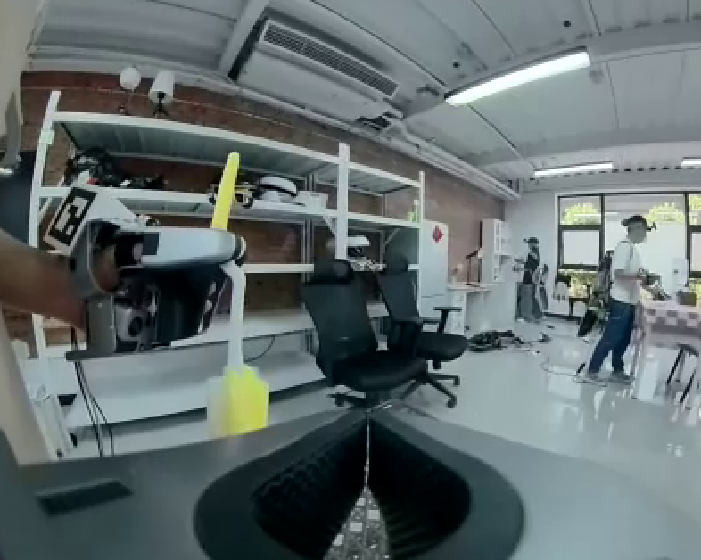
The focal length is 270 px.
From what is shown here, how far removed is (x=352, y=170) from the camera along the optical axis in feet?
7.342

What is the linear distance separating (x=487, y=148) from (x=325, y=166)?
3.117m

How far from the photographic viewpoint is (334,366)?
5.074 feet

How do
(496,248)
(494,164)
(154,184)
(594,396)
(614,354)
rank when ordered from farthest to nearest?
(496,248)
(494,164)
(614,354)
(594,396)
(154,184)

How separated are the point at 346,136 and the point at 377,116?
44.2cm

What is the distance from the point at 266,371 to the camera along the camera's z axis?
2.096m

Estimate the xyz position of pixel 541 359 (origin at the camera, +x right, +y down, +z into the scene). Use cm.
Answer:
(220.3, 93.8, 262.0)

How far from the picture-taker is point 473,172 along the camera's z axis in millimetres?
3889

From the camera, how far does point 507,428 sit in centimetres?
150.7

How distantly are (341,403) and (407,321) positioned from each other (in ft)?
2.555

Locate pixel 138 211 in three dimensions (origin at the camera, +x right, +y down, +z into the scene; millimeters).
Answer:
(-1595, -505, 1717)

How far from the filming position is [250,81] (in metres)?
1.943

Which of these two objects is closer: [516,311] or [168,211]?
[168,211]

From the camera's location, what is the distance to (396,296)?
7.058 ft

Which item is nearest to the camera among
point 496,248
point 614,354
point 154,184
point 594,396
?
point 154,184

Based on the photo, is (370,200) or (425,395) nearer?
(425,395)

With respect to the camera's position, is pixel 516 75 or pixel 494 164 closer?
pixel 516 75

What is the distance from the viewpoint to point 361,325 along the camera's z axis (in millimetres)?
1951

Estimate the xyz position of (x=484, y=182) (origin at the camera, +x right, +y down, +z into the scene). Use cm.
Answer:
(241.6, -178.3, 437.4)

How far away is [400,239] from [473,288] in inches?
59.04

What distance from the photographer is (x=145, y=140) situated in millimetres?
1436

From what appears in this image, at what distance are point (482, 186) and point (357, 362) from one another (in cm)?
447.1

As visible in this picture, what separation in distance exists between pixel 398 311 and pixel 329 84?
2.036 metres
